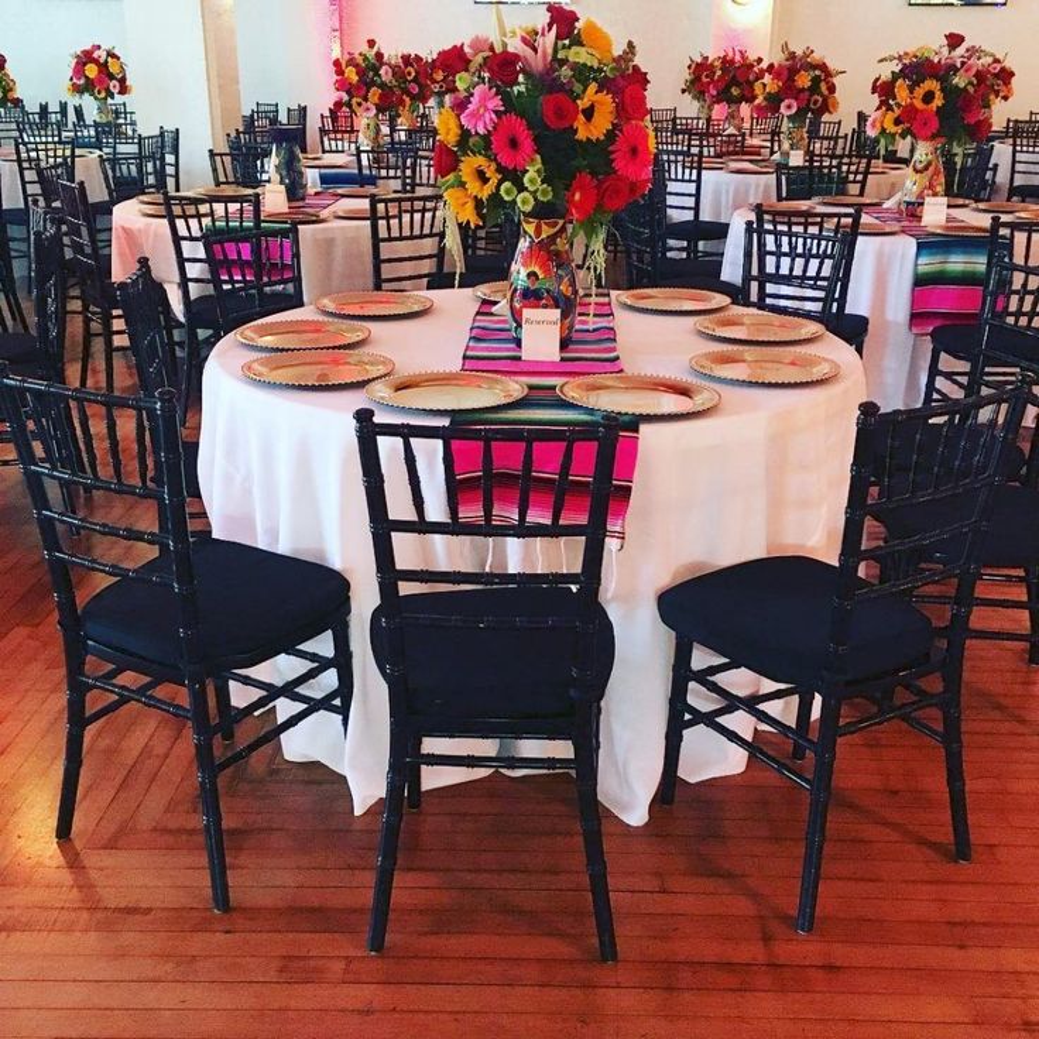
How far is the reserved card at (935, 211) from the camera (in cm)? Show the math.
Opposite edges: (934, 196), (934, 226)
Real span: about 12.0 cm
Span in pixels = 226 - 196 = 30 px
Focal length: about 1080 px
Distance from the camera = focal length * real span / span in pixels = 1080 * 12.0 / 30 = 432.0 cm
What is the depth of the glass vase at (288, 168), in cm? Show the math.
Opposite edges: (282, 125), (290, 202)
Real span: about 34.0 cm
Span in pixels = sqrt((290 - 282)^2 + (202 - 125)^2) = 77 px
Distance from the camera = focal length * real span / span in pixels = 1080 * 34.0 / 77 = 476.9 cm
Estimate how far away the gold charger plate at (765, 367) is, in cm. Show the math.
Opposite edges: (689, 365), (839, 369)
Real span: about 32.3 cm
Span in pixels = sqrt((839 - 689)^2 + (369 - 365)^2) = 150 px
Distance from the camera = focal length * real span / span in pixels = 1080 * 32.3 / 150 = 232.6 cm
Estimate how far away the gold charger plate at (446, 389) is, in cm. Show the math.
Opposite edges: (367, 395), (527, 388)
Real span: about 31.6 cm
Span in pixels = sqrt((527 - 367)^2 + (395 - 388)^2) = 160 px
Distance from the camera = focal length * real span / span in pixels = 1080 * 31.6 / 160 = 213.3 cm
